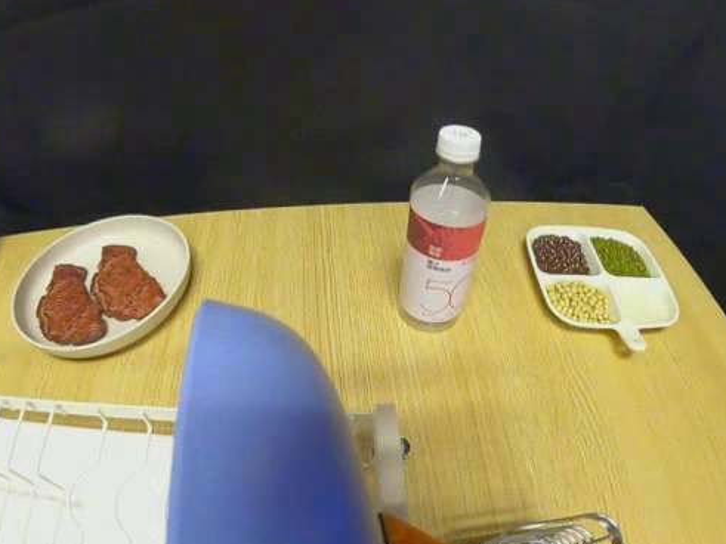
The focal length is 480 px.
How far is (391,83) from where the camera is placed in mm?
508

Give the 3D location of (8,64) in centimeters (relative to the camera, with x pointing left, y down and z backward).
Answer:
(42.7, -31.9, -42.7)

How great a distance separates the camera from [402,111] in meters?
0.54

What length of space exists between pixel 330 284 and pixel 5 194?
1.790 ft

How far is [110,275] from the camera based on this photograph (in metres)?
0.44

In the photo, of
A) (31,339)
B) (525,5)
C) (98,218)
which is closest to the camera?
(31,339)

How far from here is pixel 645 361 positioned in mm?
378

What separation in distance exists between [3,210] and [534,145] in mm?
775

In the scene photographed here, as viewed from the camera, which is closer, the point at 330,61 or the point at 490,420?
the point at 490,420

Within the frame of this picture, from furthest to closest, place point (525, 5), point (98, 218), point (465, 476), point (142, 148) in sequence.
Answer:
point (98, 218) > point (142, 148) > point (525, 5) > point (465, 476)

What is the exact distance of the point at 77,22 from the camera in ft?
1.35

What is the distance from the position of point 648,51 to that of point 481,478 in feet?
1.90

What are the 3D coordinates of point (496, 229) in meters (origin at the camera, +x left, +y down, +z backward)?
(-0.144, -0.054, -0.509)

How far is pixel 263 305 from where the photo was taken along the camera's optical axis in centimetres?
42.6

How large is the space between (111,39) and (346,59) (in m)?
0.27

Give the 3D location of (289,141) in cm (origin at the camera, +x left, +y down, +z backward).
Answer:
(8.5, -18.2, -55.8)

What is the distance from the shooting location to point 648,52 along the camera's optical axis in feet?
1.52

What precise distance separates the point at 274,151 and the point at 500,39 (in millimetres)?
308

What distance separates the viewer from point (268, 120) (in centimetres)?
53.6

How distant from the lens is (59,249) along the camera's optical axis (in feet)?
1.51

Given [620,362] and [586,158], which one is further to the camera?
[586,158]

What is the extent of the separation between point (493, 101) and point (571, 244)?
0.698 feet

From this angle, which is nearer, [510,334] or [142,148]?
[510,334]
